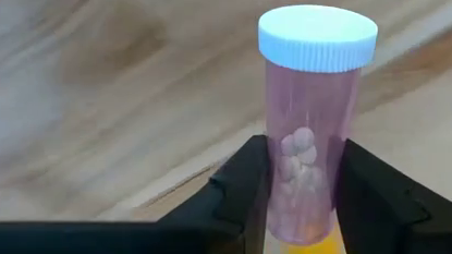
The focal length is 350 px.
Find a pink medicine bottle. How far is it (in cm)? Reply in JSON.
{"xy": [316, 38], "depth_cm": 7.6}
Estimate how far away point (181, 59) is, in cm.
10.9
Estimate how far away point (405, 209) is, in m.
0.063
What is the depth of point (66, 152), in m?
0.117
